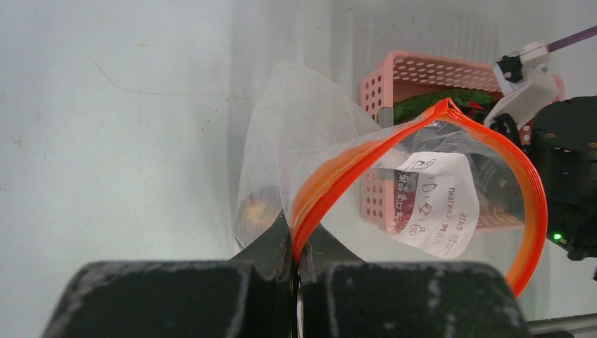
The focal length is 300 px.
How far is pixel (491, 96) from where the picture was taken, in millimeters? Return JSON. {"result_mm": 459}
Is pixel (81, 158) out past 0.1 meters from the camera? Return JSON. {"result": true}
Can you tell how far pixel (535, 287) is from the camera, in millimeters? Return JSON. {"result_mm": 510}
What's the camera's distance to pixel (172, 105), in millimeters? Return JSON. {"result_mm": 337}
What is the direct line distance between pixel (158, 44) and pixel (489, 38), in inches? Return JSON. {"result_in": 19.9}
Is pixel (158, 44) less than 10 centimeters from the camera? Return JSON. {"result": false}
